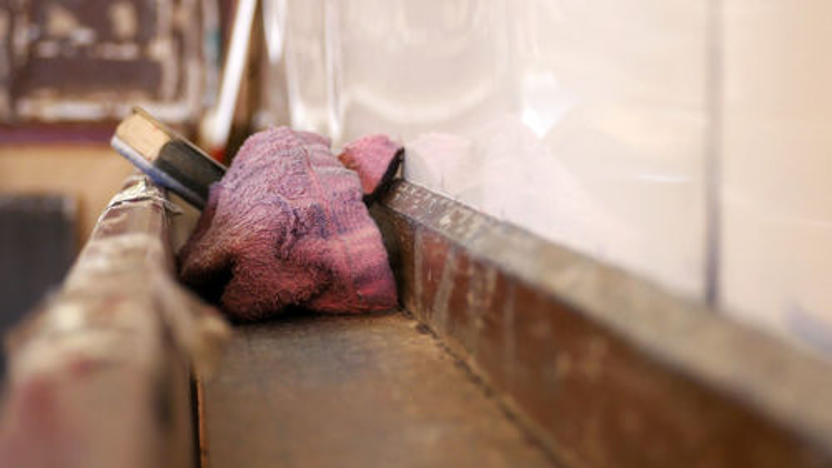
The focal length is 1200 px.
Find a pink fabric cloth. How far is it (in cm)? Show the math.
Location: (288, 234)
Edge pixels: (207, 205), (391, 272)
Span in pixels = √((391 - 207)² + (272 - 205)²) = 196 px
True span ≈ 12.0 cm
Distance = focal length · true span / span in pixels = 1200 · 12.0 / 196 = 73.5 cm
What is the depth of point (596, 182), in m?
0.569
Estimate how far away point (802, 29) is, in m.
0.520
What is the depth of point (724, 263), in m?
0.503
